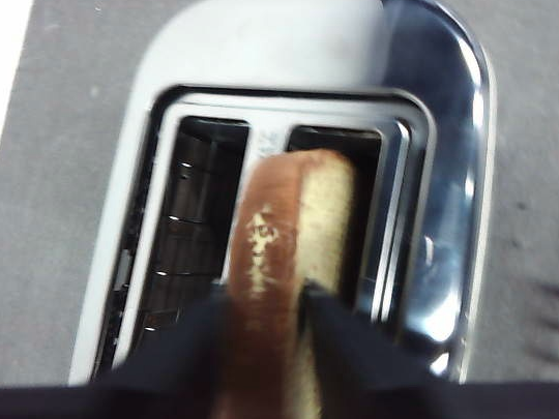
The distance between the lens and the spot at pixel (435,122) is 15.6 cm.
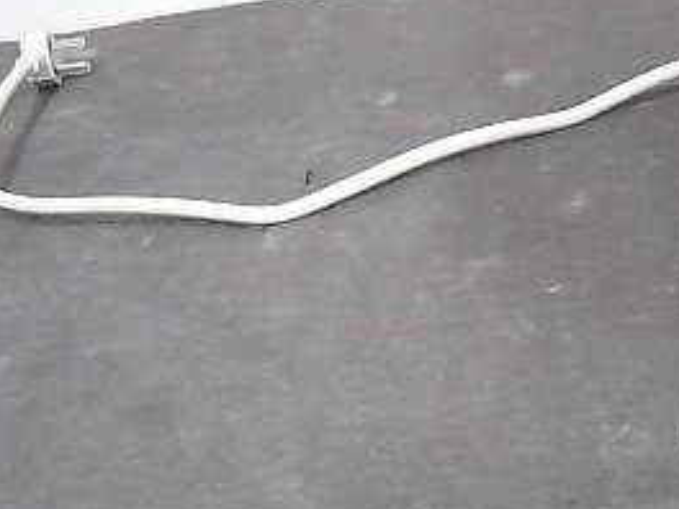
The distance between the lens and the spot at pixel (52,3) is 78.7 cm.
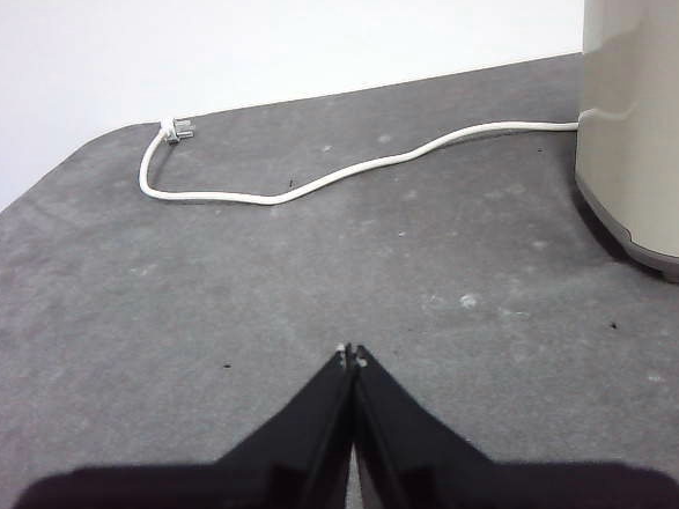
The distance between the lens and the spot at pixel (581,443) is 22.6 cm.
